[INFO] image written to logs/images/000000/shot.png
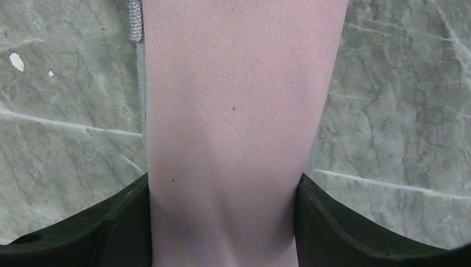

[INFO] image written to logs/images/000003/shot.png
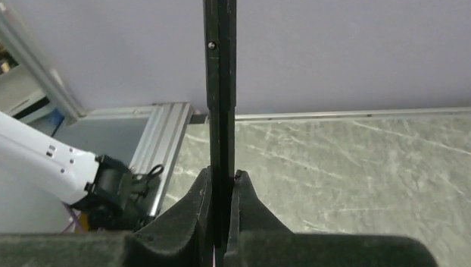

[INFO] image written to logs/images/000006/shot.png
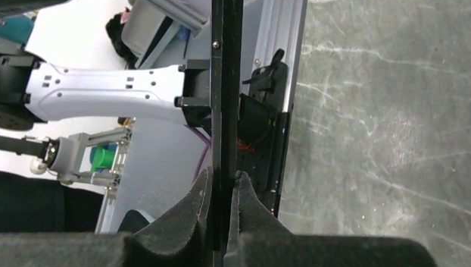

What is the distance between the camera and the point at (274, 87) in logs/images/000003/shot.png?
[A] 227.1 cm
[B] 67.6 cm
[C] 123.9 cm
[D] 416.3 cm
B
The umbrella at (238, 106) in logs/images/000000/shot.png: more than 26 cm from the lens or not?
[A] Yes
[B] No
B
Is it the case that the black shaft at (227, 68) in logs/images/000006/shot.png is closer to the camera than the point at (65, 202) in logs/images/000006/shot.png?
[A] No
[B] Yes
B
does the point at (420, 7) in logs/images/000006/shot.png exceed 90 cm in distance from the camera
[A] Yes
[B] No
B
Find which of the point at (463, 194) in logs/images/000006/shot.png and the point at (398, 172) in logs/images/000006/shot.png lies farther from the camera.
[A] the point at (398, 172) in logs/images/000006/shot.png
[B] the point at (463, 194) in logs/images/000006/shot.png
A
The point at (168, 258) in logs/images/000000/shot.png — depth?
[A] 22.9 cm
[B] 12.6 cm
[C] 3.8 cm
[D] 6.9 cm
B
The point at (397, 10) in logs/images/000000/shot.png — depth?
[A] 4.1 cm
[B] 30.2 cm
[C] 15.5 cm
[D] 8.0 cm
C
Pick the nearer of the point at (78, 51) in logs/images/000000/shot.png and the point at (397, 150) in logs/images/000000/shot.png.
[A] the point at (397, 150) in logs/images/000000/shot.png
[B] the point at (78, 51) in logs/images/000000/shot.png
B
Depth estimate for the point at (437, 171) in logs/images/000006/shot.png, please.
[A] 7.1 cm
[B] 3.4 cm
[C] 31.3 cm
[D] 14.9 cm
C
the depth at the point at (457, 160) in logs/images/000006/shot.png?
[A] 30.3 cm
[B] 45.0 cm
A
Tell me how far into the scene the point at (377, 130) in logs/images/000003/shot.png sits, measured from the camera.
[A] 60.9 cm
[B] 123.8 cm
A
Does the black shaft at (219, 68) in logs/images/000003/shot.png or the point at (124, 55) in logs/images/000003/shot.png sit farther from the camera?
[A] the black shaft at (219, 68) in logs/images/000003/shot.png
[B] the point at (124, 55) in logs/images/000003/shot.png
B
